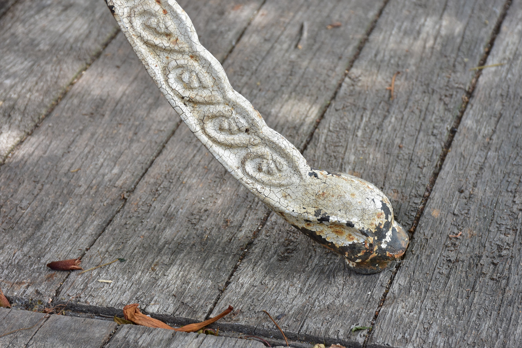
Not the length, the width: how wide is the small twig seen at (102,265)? around 0.2 centimeters
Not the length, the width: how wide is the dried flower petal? around 1.0 centimeters
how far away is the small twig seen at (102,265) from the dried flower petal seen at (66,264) around 3.3 centimeters
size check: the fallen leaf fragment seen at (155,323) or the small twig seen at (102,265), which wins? the fallen leaf fragment
